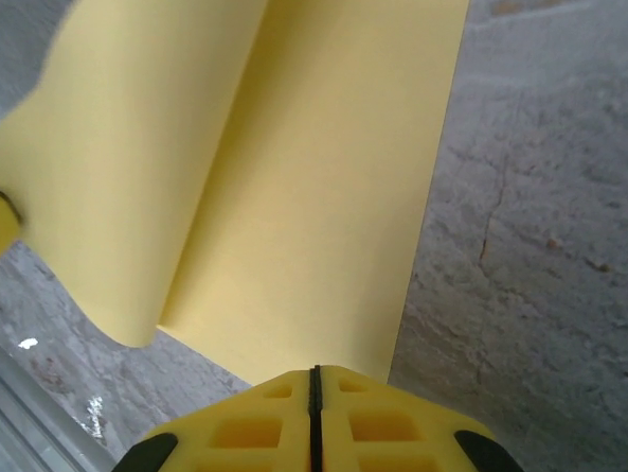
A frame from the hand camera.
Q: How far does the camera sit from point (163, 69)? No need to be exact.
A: Around 0.08 m.
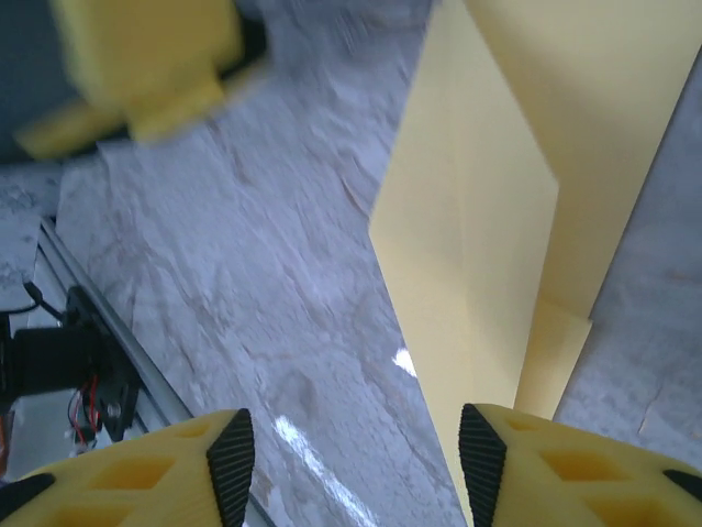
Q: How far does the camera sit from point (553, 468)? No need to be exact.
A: Around 0.07 m.
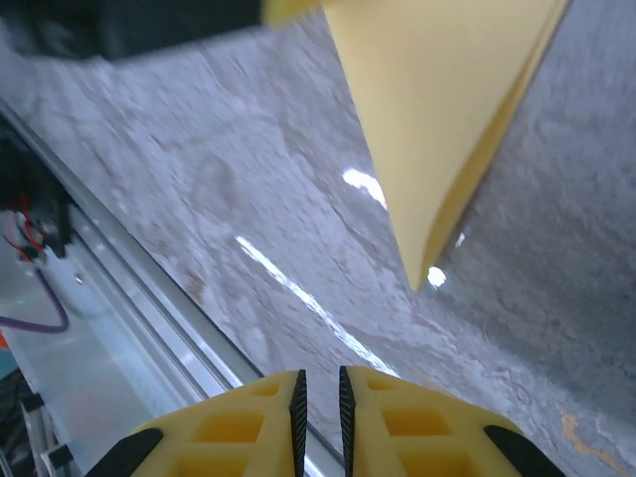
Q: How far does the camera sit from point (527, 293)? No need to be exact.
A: Around 0.10 m.
